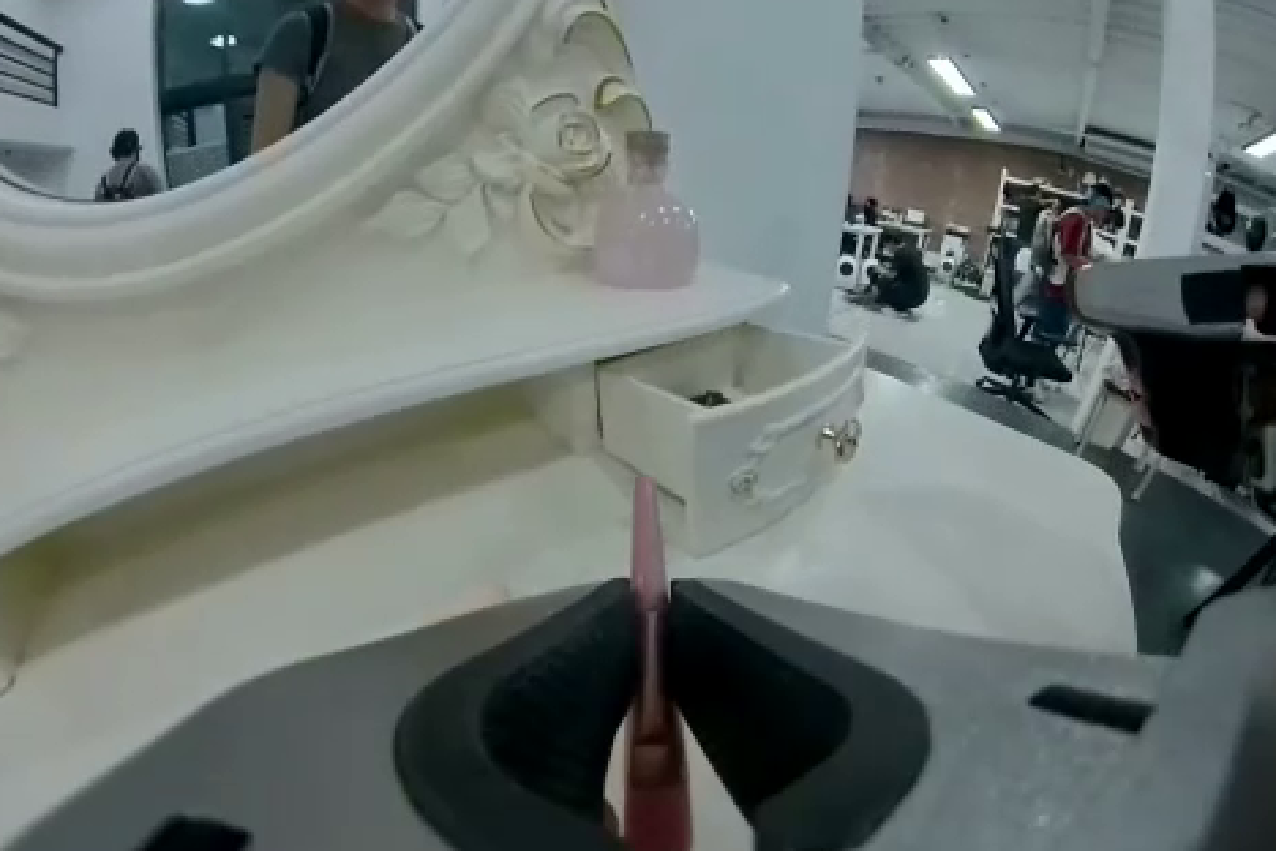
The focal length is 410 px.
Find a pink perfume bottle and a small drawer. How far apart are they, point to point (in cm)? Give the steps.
Pink perfume bottle: pixel (644, 225), depth ~ 26.5 cm
Small drawer: pixel (732, 426), depth ~ 17.1 cm
Gap in the image plane ~ 12.9 cm
Depth gap = 26.5 - 17.1 = 9.4 cm
Distance = sqrt(gap in the image plane**2 + depth gap**2) = sqrt(12.9**2 + 9.4**2) = 16.0 cm
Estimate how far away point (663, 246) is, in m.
0.270
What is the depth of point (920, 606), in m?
0.158
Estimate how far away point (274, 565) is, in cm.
16.2
